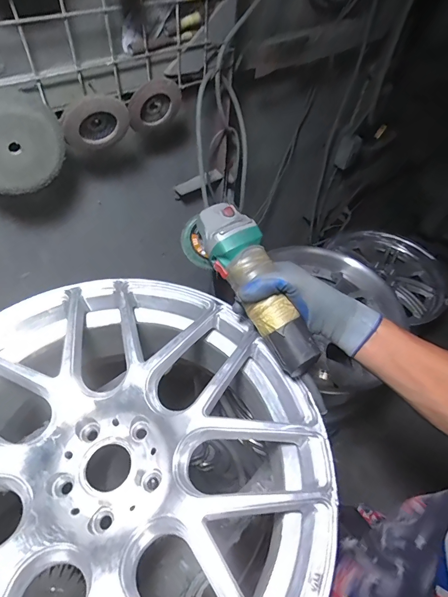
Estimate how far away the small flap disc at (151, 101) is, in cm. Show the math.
Edge pixels: (154, 78), (154, 130)
Actual span ≈ 8.3 cm
Span in pixels = 130 - 78 = 52 px
Focal length ≈ 340 px
Depth = focal length × actual span / span in pixels = 340 × 8.3 / 52 = 54.3 cm
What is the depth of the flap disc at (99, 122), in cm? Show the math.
Edge pixels: (61, 122), (129, 122)
Actual span ≈ 9.9 cm
Span in pixels = 129 - 61 = 68 px
Depth = focal length × actual span / span in pixels = 340 × 9.9 / 68 = 49.5 cm
